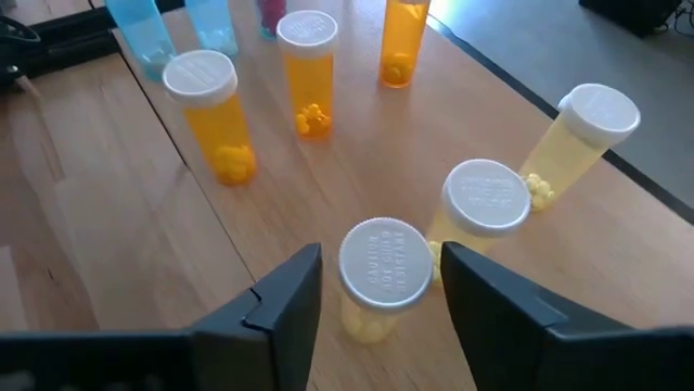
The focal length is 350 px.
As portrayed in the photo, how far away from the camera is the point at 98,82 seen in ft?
1.351

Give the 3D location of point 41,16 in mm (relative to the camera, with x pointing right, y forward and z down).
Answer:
(-421, 468, -240)

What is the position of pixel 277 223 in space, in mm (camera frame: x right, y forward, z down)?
(-36, 166, 13)

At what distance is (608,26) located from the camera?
2.052 metres

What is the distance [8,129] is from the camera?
0.367 metres

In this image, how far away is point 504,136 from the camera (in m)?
0.198

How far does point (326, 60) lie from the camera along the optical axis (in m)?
0.153

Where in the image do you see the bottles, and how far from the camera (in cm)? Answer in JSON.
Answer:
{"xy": [307, 71], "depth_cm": 15.5}

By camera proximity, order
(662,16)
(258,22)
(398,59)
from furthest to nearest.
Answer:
(662,16)
(258,22)
(398,59)

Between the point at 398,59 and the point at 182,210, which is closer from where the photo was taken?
the point at 398,59

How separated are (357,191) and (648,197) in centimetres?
15.2

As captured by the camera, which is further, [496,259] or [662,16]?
[662,16]

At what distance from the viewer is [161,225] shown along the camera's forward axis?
12.57 inches

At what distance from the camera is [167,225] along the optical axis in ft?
1.048

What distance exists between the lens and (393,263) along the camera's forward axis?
0.309 feet

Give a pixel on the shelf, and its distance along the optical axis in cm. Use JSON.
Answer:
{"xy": [324, 186], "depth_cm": 17.5}

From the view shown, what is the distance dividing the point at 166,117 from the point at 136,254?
6.50 inches

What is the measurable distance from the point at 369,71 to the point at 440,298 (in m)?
0.144

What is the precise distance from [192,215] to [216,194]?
17.6 centimetres
